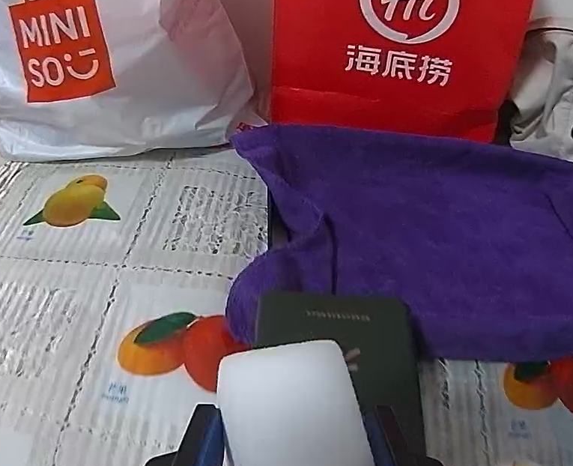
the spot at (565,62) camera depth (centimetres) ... 38
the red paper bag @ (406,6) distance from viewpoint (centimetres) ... 35
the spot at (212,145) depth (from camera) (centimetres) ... 42
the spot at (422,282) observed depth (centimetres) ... 31
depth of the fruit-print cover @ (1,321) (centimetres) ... 27
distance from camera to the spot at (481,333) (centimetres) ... 25
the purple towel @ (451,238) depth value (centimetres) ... 35
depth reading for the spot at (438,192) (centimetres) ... 40
